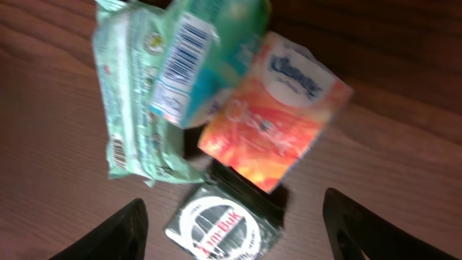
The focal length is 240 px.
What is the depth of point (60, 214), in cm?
22.2
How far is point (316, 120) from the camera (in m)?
0.118
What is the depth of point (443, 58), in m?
0.123
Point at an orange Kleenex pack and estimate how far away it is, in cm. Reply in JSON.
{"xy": [274, 123], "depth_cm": 12.2}
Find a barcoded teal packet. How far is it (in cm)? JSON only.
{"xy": [187, 66], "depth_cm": 10.2}
